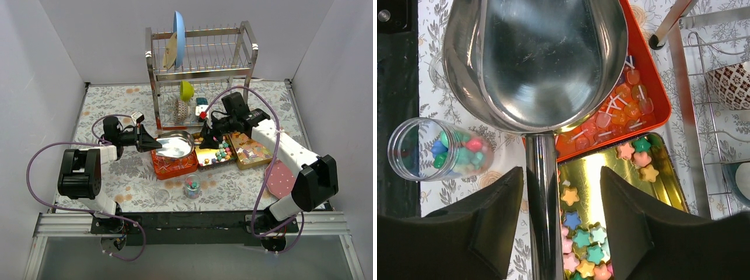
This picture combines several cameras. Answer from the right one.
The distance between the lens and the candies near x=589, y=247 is 29.7 centimetres.
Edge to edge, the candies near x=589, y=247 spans 2.3 centimetres.
